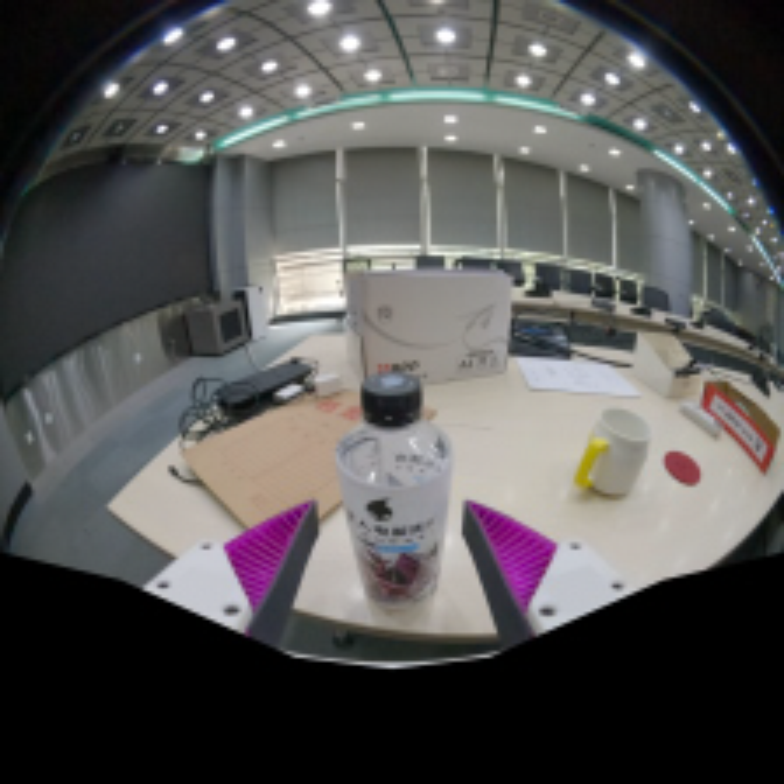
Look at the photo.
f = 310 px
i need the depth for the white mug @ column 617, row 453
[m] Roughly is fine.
Its depth is about 0.27 metres.
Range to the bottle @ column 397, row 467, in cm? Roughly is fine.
About 15 centimetres from the camera.
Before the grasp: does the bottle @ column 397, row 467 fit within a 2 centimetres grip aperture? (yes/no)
no
